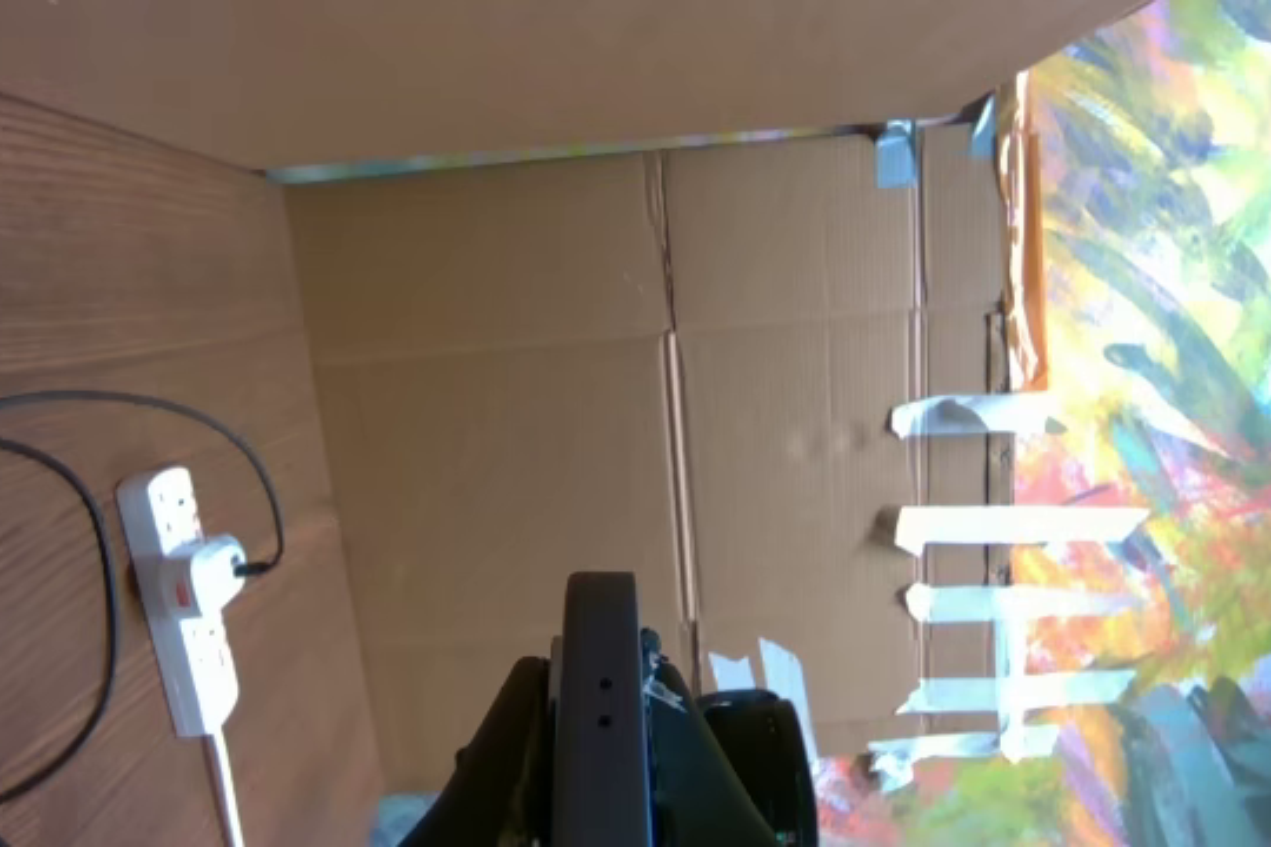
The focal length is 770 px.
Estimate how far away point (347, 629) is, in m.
0.96
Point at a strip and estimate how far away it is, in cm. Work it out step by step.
Pixel: (930, 525)
Edges: (897, 530), (1130, 530)
Size in the image = 1130 − 897 = 233 px
Real size ≈ 30.6 cm
Distance = focal length × real size ÷ size in the image = 770 × 30.6 ÷ 233 = 101.1 cm
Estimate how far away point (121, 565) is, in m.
0.54
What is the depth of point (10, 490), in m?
0.45
